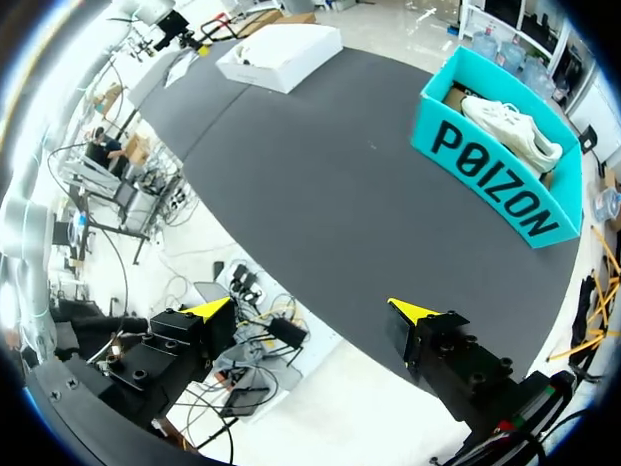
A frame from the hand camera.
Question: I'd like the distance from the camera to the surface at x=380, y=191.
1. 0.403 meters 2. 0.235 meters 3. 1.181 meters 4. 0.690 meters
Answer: 1

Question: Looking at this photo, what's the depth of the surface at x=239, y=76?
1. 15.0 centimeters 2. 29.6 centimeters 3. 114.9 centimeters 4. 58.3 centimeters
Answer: 4

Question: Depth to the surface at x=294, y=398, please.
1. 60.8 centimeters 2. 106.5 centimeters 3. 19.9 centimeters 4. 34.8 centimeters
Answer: 2

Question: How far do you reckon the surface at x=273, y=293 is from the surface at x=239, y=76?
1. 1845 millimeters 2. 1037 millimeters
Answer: 2

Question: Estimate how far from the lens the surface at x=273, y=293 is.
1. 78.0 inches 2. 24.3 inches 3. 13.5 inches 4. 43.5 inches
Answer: 4

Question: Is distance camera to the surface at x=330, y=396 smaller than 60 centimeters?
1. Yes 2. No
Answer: 2

